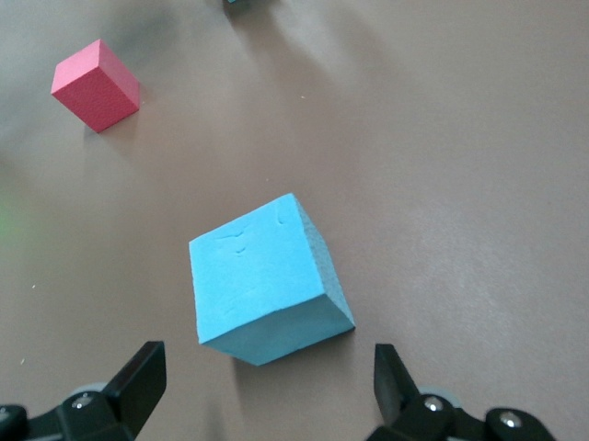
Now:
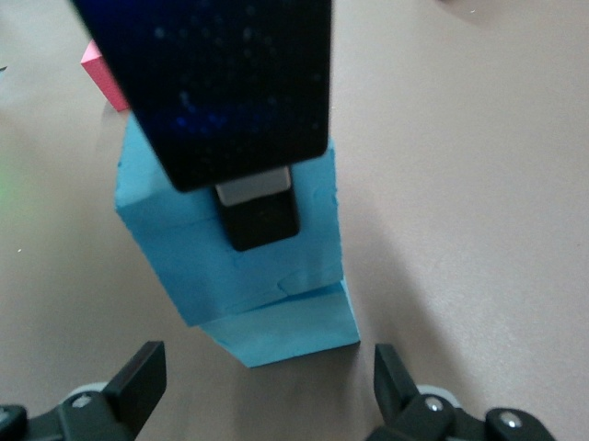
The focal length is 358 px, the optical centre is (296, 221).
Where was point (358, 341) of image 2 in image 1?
[353, 327]
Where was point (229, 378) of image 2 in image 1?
[243, 378]
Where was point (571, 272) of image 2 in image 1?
[544, 231]
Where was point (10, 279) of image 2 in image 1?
[31, 315]
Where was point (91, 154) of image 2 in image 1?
[81, 181]
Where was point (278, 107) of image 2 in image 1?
moved
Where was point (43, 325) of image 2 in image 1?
[69, 353]
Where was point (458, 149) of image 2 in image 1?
[428, 122]
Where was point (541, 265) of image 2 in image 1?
[516, 229]
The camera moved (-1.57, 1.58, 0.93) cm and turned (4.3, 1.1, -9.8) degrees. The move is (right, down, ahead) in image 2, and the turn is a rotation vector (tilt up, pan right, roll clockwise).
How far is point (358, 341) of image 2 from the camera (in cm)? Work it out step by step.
Same point in image 1: (353, 327)
Lens distortion: small
Without the rotation = (353, 327) rotated by (-4.3, -1.1, 9.8) degrees = (326, 364)
Parallax in x = 326 - 358 = -32 px
Pixels from centre = 326 - 296 = 30 px
Depth = (focal length * move right - pixels from centre * move ahead) / parallax = (358 * (-1.57) - 30 * 0.93) / (-32) = (-562.06 - 27.9) / (-32) = -589.96 / (-32) = 18.4 cm
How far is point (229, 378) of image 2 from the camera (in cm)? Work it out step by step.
Same point in image 1: (243, 378)
Lens distortion: small
Without the rotation = (243, 378) rotated by (-4.3, -1.1, 9.8) degrees = (205, 399)
Parallax in x = 205 - 229 = -24 px
Pixels from centre = 205 - 296 = -91 px
Depth = (focal length * move right - pixels from centre * move ahead) / parallax = (358 * (-1.57) - (-91) * 0.93) / (-24) = (-562.06 - (-84.63)) / (-24) = -477.43 / (-24) = 19.9 cm
